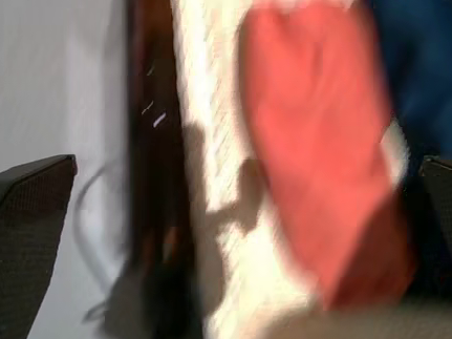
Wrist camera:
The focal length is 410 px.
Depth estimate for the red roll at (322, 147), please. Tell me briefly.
Looking through the camera, the red roll at (322, 147) is about 29.4 centimeters away.
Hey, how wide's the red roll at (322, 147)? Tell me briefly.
The real-world width of the red roll at (322, 147) is close to 8.8 centimeters.
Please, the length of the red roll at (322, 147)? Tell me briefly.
Tip to tip, the red roll at (322, 147) measures about 22.5 centimeters.
